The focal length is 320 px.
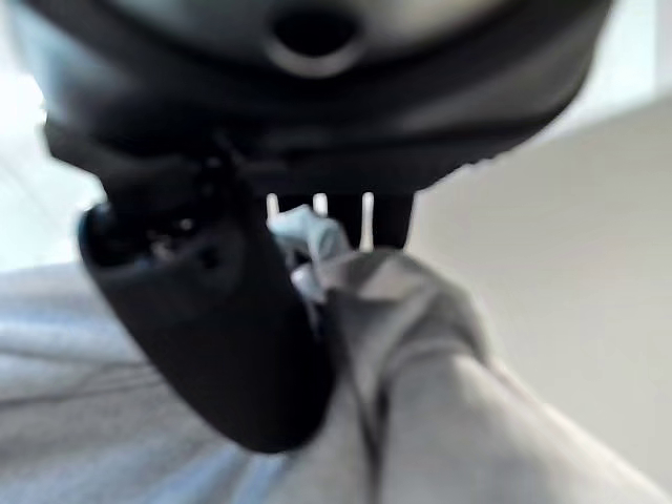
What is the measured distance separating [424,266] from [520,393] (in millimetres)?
44

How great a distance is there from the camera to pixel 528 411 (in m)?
0.073

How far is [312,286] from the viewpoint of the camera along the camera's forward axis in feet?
0.351

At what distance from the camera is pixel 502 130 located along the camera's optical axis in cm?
6.5

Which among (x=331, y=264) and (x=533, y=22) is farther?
(x=331, y=264)

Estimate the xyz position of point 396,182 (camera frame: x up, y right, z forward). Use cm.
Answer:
(2.0, 1.5, 7.9)

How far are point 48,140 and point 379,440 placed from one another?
3.84 inches

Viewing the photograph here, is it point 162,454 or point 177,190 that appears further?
point 162,454

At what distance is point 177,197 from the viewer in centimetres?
6.4

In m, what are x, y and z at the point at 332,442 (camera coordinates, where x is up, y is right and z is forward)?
(-0.046, -0.001, 0.081)

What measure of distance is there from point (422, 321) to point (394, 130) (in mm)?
55

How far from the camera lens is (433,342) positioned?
0.088 metres

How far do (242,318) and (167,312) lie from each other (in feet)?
0.051

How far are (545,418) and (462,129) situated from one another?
0.219 feet

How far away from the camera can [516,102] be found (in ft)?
0.197

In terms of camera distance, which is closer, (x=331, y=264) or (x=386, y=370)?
(x=386, y=370)

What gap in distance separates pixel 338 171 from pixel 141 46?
0.041 m

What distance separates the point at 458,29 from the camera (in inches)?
1.87

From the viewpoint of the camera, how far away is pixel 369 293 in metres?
0.099

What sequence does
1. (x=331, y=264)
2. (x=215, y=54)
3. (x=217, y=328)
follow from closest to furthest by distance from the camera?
(x=215, y=54) → (x=217, y=328) → (x=331, y=264)

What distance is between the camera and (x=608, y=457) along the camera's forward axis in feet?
0.224

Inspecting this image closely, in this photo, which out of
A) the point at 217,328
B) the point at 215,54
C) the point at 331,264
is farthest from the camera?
the point at 331,264

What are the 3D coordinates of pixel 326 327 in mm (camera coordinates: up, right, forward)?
(-20, -3, 96)
